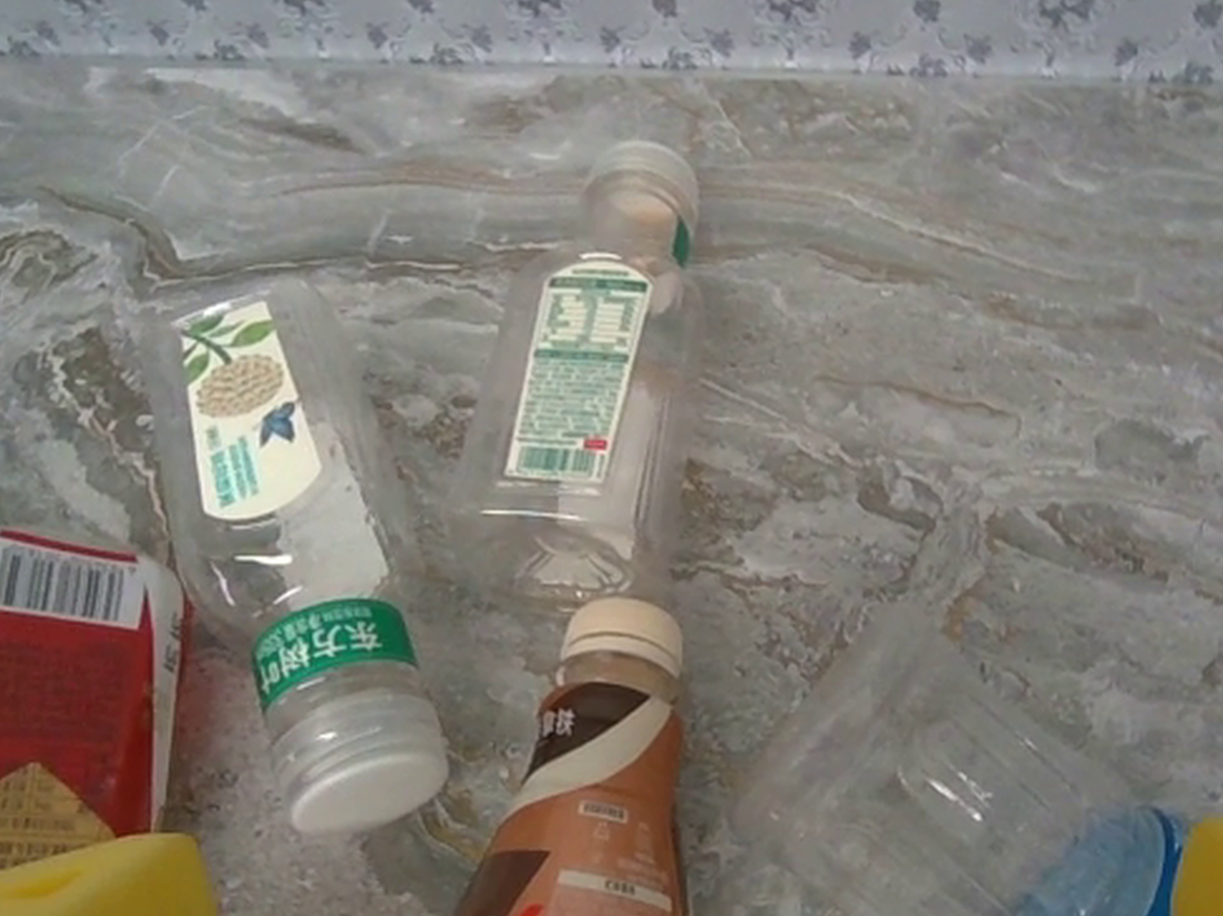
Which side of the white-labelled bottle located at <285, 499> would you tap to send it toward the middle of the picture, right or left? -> Left.
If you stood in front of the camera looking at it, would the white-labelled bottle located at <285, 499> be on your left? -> No.
